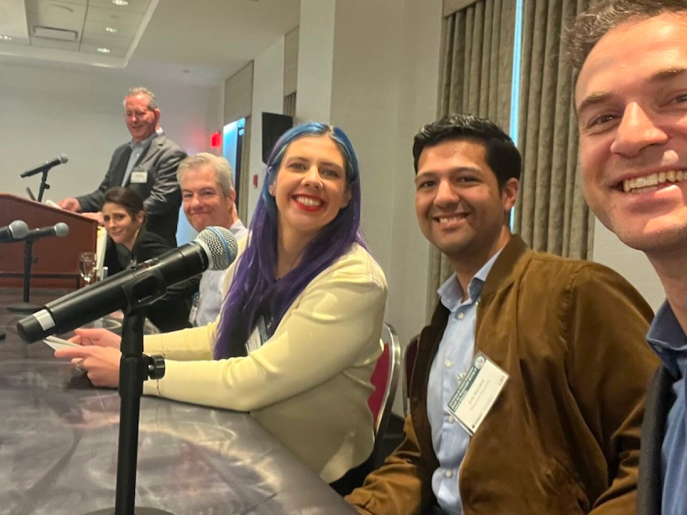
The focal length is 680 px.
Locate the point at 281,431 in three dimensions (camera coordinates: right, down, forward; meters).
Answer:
(-0.14, 0.38, 1.50)

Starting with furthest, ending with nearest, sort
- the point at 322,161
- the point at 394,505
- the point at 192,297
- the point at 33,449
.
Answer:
the point at 192,297
the point at 322,161
the point at 394,505
the point at 33,449

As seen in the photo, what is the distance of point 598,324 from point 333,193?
78cm

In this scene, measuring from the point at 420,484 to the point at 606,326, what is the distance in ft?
1.70

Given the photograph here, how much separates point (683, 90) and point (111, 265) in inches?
132

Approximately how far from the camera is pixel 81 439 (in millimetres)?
1159

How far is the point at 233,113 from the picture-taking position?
8437 millimetres

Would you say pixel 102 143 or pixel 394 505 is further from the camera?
pixel 102 143

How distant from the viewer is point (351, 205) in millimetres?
1803

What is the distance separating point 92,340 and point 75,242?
7.73ft

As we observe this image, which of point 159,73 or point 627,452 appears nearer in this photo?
point 627,452

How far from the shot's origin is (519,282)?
1369mm

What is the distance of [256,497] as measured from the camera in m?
0.97

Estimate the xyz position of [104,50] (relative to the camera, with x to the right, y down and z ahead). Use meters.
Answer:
(-2.75, -2.38, 7.68)

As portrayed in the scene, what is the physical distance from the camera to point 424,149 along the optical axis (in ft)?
5.30

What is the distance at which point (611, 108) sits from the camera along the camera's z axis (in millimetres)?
894

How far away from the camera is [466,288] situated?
60.8 inches

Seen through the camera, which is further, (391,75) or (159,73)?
(159,73)

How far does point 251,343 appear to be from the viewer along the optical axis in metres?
1.75

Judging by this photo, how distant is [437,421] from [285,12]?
17.0 ft

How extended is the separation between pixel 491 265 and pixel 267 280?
0.61 metres

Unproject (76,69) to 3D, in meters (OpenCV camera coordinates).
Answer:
(-3.37, -2.38, 8.43)

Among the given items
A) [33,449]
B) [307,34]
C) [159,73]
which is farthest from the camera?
[159,73]
